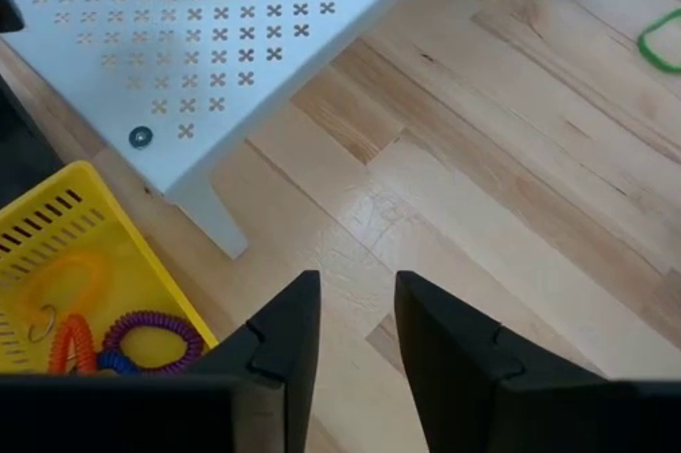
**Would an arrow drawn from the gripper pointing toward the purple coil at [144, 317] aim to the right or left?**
left

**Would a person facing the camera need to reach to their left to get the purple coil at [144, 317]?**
no

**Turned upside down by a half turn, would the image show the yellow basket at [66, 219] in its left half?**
no

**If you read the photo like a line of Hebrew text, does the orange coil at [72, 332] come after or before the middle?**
after

